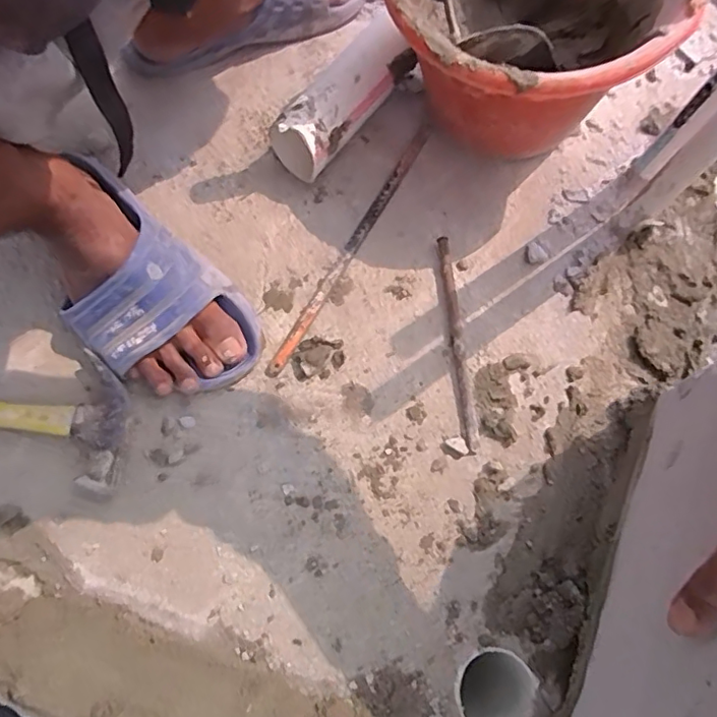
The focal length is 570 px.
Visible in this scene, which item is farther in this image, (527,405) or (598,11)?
(598,11)

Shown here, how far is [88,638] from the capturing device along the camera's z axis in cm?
40.5

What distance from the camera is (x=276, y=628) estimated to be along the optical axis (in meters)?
0.42

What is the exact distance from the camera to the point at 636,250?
0.55 meters

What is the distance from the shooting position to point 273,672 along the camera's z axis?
405 millimetres

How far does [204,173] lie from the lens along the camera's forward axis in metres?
0.57

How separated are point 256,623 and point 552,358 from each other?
33.2cm

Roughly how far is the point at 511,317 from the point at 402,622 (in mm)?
278

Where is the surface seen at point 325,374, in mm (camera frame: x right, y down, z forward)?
(-29, 15, 496)

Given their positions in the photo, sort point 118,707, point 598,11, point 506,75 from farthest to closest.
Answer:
point 598,11, point 506,75, point 118,707

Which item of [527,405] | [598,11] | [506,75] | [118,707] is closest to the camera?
[118,707]

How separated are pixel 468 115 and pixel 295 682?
490 mm

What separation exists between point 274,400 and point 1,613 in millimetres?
261

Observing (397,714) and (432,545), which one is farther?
(432,545)

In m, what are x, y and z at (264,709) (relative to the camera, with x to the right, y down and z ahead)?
(-0.066, 0.247, 0.387)

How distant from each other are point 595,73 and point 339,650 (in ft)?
1.51

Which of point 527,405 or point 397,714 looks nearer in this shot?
point 397,714

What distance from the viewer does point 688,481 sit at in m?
0.36

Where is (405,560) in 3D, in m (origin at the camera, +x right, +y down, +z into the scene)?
(0.037, 0.160, 0.443)

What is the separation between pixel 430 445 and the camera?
0.48 meters

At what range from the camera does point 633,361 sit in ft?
1.69

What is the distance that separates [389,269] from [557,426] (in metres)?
0.21

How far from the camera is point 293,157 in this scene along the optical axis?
1.792 feet
